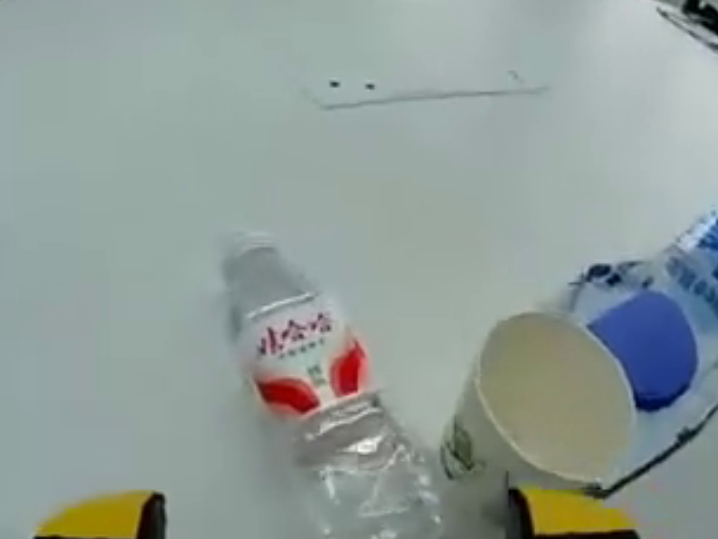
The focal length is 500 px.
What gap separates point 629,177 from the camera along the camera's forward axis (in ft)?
1.43

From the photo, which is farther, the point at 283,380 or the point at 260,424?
the point at 260,424

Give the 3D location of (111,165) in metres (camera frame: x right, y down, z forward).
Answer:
(-0.188, -0.080, 0.341)

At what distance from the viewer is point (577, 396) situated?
0.19 meters

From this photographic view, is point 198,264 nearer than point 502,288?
Yes

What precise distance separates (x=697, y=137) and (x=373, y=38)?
0.46m

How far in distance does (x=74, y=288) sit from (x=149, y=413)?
9.9 centimetres

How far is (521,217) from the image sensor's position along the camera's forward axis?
1.192 ft

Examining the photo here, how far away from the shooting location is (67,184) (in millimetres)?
322

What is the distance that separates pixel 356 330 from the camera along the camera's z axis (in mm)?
275

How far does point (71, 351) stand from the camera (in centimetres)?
23.7

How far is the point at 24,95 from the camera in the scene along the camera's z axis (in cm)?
40.0

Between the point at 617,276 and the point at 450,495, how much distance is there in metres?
0.20

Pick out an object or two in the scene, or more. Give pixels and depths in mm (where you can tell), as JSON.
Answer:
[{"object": "paper cup", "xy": [542, 403], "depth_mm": 196}, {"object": "blue disc", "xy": [653, 340], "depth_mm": 283}, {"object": "clear water bottle", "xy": [326, 413]}, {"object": "flat pale strip", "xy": [422, 88], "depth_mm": 478}, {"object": "white table", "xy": [111, 165], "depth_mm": 341}]

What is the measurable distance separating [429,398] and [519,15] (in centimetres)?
72.6

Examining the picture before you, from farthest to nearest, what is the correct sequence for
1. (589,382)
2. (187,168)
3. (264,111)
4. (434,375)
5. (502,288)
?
(264,111)
(187,168)
(502,288)
(434,375)
(589,382)

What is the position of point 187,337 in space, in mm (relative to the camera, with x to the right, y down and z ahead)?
(-93, 37, 256)

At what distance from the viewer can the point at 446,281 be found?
309mm
